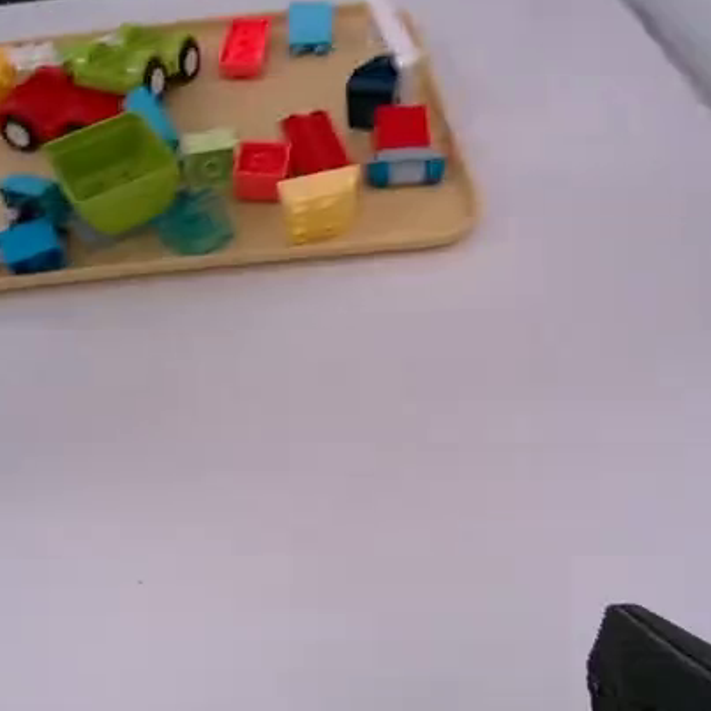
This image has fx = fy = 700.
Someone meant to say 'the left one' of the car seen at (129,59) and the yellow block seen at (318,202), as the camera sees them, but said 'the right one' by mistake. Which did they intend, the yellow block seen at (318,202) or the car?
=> the car
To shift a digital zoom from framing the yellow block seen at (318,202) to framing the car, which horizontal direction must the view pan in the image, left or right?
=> left
